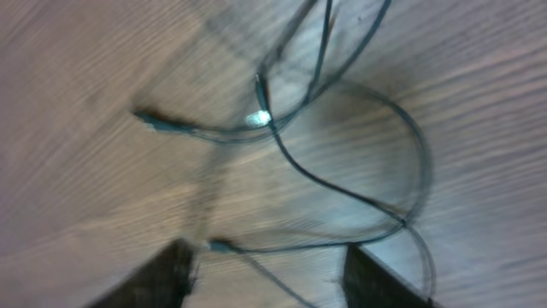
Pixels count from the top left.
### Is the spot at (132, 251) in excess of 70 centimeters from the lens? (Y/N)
N

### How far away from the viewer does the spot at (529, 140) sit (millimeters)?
196

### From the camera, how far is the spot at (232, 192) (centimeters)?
27.4

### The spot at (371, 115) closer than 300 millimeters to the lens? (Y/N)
Y

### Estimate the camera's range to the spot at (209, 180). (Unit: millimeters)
276

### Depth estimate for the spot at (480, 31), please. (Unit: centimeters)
18.3

